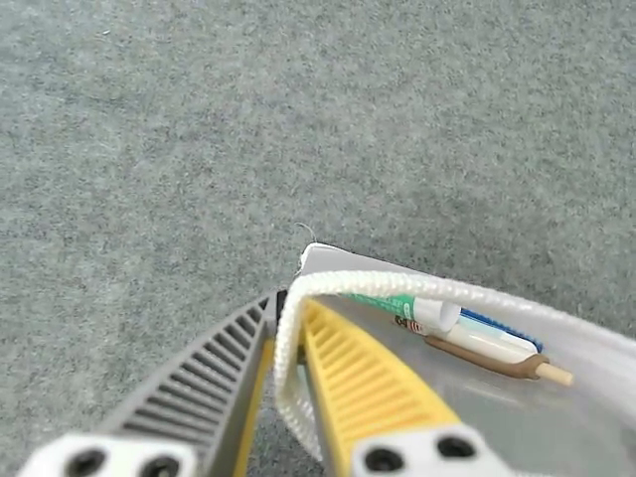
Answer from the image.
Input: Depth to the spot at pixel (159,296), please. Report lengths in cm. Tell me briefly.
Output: Looks like 28.3 cm.
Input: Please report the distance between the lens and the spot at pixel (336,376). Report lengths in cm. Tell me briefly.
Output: 10.1 cm from the camera.
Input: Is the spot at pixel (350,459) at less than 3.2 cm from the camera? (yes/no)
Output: no
